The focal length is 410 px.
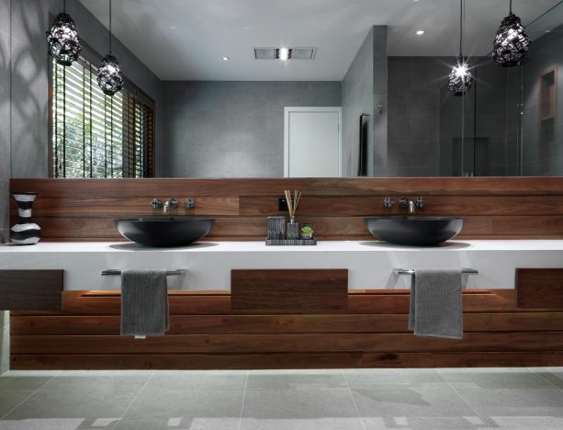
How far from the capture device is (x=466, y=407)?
7.63 ft

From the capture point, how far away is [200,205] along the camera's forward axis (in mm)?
2658

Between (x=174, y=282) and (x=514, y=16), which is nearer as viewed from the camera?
(x=174, y=282)

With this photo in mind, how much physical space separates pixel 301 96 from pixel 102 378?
2.22 meters

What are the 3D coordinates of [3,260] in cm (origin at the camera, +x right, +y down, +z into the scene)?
(-134, 22, 199)

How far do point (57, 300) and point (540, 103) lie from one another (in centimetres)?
302

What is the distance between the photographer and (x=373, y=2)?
8.05ft

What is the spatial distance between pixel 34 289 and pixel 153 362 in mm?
1075

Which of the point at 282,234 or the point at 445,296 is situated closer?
the point at 445,296

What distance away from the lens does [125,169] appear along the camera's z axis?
8.60ft

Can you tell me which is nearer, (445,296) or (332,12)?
(445,296)

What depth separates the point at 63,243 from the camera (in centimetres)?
259

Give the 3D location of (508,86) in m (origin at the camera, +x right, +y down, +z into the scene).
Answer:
(1.44, -0.81, 2.61)

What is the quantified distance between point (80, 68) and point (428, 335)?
254cm

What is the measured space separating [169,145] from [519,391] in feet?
8.57

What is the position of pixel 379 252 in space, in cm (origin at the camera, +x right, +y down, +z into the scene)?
(48, 18, 202)

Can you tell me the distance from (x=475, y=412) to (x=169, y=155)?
7.59 feet

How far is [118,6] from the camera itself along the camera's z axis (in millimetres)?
2479

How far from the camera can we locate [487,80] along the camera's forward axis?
8.61 feet

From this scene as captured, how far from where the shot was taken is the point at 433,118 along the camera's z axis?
2.55 m

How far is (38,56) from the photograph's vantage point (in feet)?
8.29
